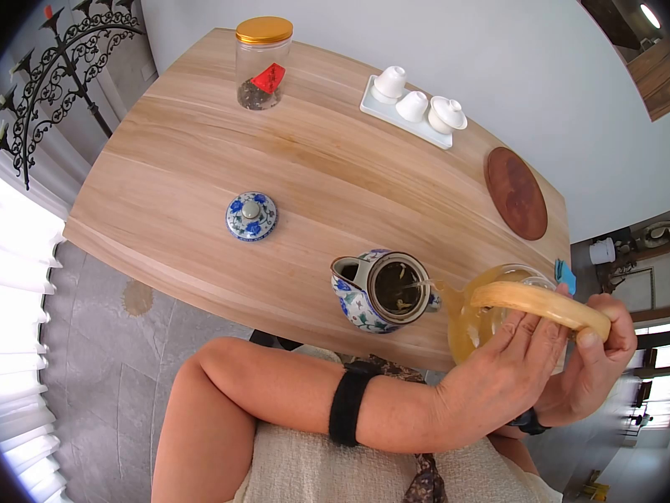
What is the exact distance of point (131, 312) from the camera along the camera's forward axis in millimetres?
816

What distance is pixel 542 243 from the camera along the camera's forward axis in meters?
0.50

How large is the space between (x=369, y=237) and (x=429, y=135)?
0.27m

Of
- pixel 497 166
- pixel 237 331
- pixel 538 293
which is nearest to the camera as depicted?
pixel 538 293

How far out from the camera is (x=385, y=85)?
409 mm

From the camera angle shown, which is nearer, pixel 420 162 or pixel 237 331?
pixel 420 162

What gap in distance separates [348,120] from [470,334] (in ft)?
1.32

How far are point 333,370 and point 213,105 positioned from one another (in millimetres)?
453

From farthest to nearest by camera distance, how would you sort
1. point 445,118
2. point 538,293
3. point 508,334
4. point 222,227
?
point 445,118 > point 222,227 > point 508,334 > point 538,293

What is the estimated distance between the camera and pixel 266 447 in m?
0.16

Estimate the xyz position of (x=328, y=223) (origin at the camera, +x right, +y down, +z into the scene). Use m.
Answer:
(-0.010, -0.041, 0.375)

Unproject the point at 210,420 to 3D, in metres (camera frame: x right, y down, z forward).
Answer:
(-0.099, 0.132, 0.151)

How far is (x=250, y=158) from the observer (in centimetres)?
36.5

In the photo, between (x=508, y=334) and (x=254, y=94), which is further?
(x=254, y=94)

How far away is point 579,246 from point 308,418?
9.198 feet

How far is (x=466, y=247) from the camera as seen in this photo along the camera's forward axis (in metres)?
0.43

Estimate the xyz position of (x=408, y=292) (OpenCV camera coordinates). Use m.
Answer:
(0.093, 0.052, 0.316)

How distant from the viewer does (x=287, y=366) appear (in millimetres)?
193

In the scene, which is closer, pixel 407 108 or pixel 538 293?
pixel 538 293

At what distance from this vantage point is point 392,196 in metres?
0.42

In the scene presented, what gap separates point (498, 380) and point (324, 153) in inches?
15.30

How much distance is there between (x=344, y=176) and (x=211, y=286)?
0.26 m

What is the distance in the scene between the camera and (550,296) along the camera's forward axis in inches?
4.79
